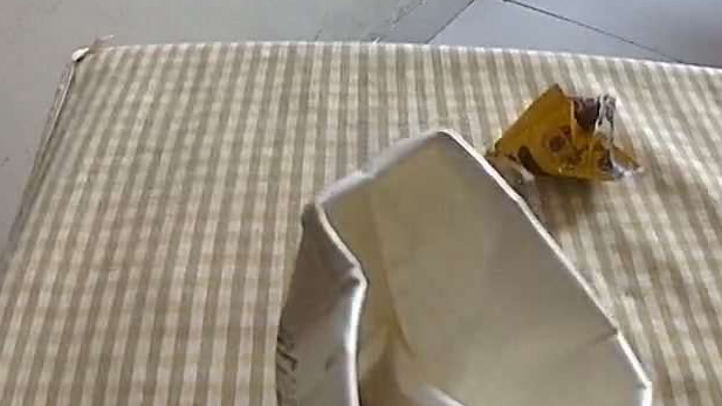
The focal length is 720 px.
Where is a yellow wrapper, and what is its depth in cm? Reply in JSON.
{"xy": [565, 132], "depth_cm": 31.3}
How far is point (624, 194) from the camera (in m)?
0.337
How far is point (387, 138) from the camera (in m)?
0.346
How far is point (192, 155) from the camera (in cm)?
32.6
